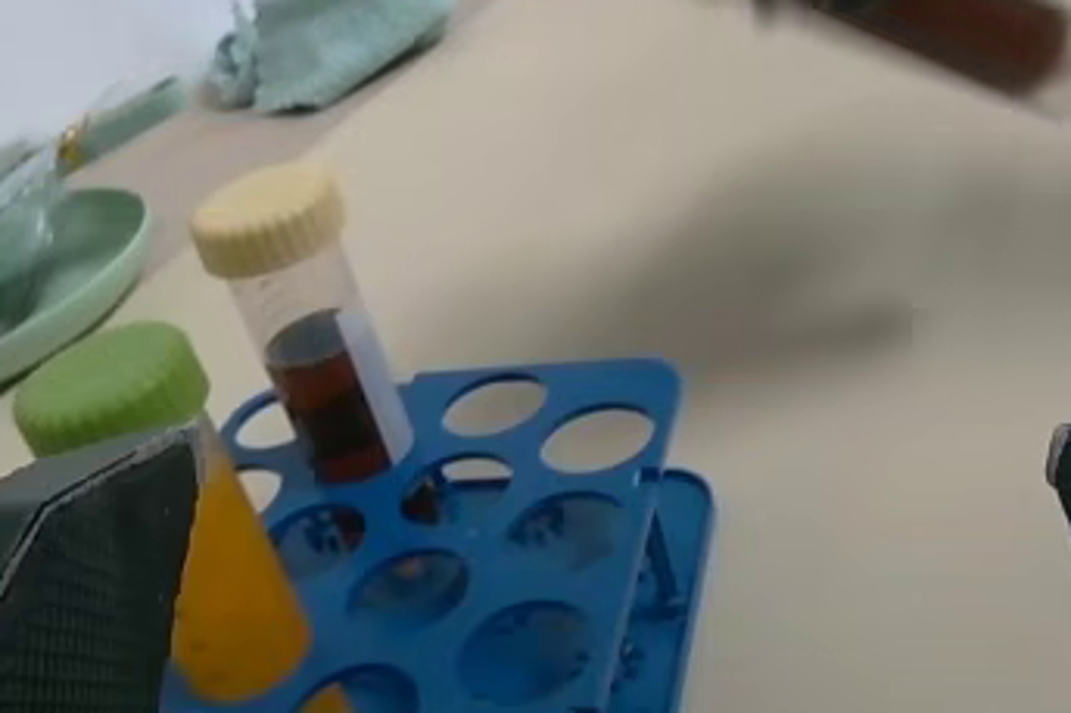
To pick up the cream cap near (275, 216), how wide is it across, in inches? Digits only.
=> 1.3
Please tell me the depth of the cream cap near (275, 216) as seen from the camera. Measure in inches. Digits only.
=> 10.4
